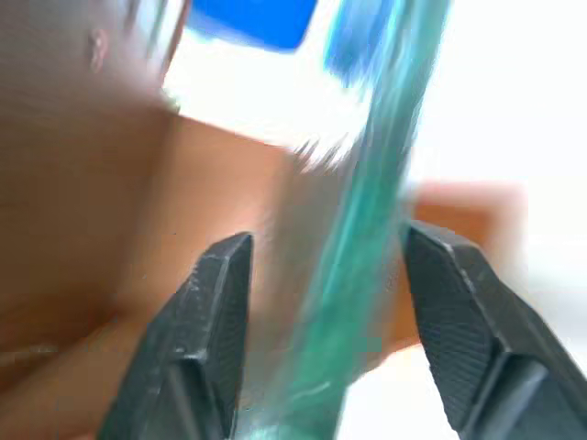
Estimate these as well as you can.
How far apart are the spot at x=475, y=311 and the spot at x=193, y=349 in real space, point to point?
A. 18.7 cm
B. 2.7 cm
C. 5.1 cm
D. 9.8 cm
C
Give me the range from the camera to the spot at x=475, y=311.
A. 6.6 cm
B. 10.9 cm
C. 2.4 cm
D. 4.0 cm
A
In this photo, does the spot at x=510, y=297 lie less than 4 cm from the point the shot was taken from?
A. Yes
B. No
B
